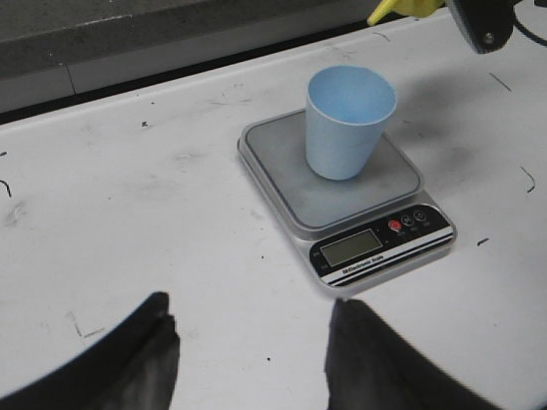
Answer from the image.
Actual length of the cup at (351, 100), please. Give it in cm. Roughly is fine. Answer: ~10 cm
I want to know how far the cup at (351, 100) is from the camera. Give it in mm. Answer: ~450 mm
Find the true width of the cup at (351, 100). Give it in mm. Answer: ~70 mm
